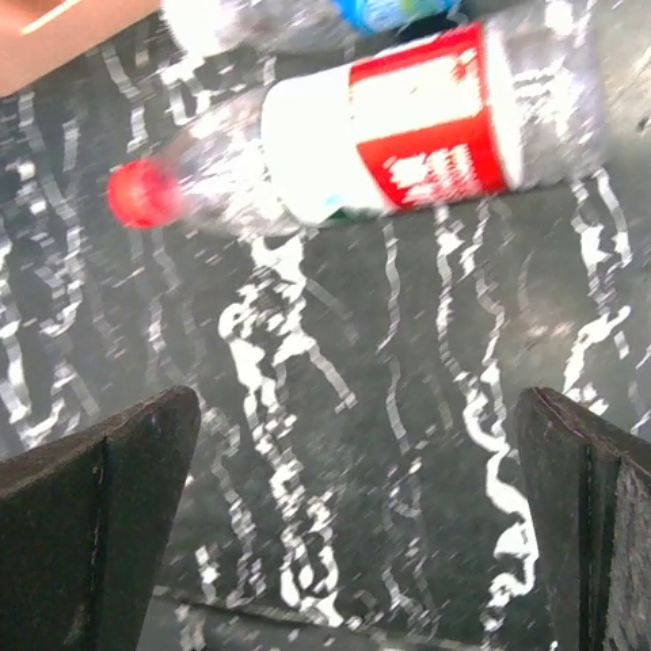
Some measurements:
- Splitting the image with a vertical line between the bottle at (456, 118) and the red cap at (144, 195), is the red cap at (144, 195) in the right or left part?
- left
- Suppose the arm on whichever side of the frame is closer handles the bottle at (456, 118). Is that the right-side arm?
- yes
